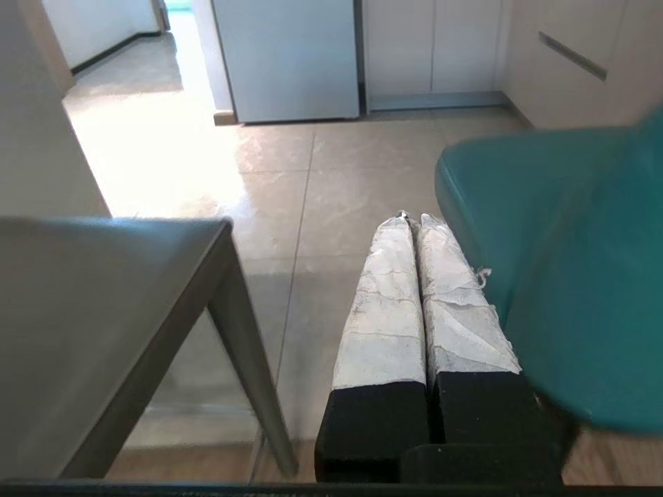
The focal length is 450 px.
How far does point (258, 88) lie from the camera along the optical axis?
2.248m

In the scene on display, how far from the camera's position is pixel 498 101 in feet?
7.656

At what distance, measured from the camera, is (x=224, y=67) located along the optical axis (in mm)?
2207

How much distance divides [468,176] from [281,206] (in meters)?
1.201

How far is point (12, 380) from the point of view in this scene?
1.131 ft

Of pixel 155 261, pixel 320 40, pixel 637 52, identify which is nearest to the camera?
pixel 155 261

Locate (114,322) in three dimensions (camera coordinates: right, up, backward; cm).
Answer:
(-17.9, -6.1, -38.8)

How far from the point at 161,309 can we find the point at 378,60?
2.130 m

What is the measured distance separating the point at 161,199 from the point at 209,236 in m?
1.390

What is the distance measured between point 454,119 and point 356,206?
95.4cm

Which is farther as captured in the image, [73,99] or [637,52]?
[73,99]

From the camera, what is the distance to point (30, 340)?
0.377 meters

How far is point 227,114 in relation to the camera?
234.1 cm

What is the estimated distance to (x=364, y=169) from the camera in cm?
187.3

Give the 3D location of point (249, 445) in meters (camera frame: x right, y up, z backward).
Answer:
(-0.165, -0.402, -0.925)

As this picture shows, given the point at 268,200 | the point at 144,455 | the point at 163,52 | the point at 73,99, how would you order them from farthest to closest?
the point at 163,52
the point at 73,99
the point at 268,200
the point at 144,455

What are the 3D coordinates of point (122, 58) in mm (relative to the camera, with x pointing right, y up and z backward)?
(-1636, 1498, -3703)

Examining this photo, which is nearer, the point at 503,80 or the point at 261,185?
the point at 261,185

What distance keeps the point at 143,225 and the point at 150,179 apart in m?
1.539

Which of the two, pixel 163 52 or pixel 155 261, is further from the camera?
pixel 163 52

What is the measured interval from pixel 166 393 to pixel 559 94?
157.4 centimetres

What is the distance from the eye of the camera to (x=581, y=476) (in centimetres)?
80.5

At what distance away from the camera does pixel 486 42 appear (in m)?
2.174
